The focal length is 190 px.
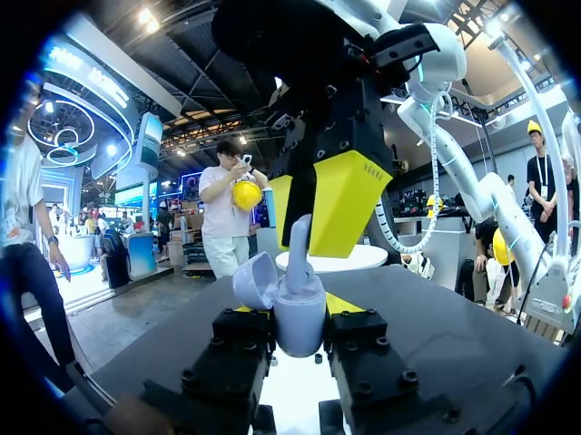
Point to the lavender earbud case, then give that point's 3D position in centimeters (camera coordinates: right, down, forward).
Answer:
(300, 317), at (0.0, 4.4, 8.0)

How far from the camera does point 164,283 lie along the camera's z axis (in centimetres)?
233.8

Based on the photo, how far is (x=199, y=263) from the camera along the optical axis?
3027 mm

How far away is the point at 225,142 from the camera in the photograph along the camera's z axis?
4.120ft

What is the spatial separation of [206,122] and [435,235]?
669.7cm

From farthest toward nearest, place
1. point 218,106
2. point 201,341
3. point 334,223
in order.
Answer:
point 218,106 → point 201,341 → point 334,223

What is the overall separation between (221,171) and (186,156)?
5.748m

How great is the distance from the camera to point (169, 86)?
10.739ft

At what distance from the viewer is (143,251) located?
228.3cm

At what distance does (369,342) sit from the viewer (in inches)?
2.67

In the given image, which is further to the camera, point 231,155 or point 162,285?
point 162,285

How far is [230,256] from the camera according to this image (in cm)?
124.3

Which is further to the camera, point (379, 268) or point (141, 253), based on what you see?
point (141, 253)

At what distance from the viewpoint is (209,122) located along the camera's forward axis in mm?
5219

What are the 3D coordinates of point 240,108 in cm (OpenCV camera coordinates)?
(-183.5, -352.8, 497.7)

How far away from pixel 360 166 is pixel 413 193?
540.3cm

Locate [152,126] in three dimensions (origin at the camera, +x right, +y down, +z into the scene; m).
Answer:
(-2.585, -1.689, 2.318)

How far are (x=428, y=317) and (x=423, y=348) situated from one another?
3.90 inches
